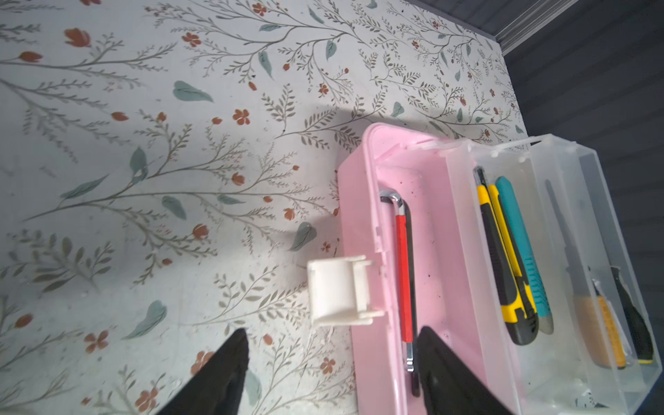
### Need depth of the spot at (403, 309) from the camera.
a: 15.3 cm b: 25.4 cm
b

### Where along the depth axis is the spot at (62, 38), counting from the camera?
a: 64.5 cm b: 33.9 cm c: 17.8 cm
c

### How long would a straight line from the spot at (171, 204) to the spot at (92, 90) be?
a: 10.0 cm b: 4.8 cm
a

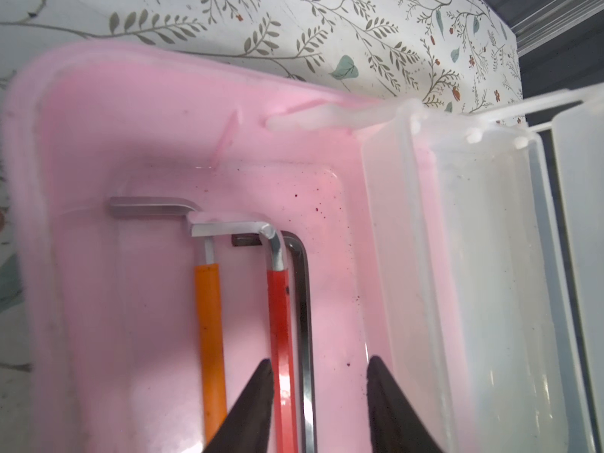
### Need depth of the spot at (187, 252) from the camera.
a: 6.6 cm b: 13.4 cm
b

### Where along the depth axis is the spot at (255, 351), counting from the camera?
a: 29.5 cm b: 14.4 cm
b

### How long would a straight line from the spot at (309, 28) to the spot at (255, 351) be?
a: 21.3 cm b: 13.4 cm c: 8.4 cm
a

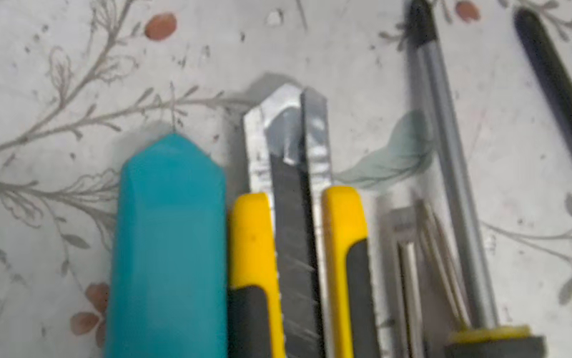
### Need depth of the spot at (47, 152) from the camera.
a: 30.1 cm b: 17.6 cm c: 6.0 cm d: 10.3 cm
d

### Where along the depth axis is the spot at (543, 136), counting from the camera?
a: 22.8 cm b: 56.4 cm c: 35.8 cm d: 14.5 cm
d

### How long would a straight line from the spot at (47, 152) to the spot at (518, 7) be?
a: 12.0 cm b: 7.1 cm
a

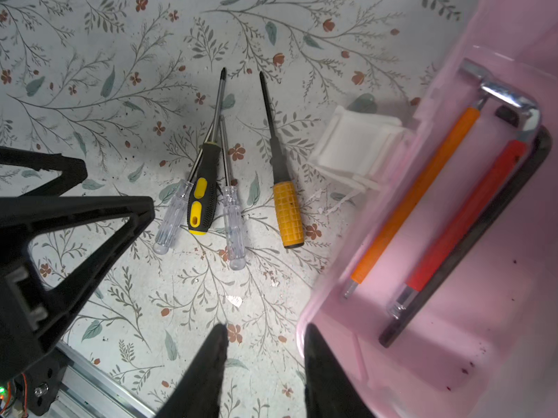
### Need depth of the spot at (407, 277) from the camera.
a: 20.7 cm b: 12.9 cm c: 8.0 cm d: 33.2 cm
a

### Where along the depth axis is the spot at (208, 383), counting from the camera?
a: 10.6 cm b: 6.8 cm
b

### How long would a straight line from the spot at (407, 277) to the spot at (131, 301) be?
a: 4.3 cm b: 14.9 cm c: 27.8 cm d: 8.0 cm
c

